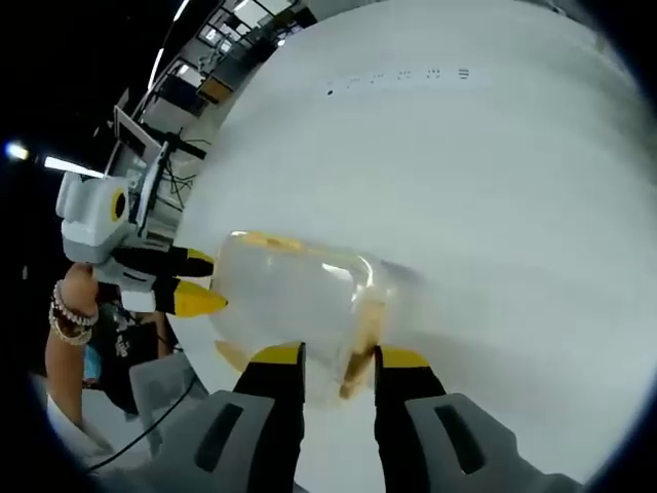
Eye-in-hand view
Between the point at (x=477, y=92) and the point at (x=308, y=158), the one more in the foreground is the point at (x=477, y=92).
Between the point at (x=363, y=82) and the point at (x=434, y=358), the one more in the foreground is the point at (x=434, y=358).
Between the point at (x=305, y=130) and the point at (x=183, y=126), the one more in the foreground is the point at (x=305, y=130).
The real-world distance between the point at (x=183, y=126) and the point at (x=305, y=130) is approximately 6449 mm.
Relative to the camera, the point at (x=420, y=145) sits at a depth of 197 mm.
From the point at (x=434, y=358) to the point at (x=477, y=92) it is 291 mm.
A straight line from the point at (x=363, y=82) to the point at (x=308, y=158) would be 158 mm long.
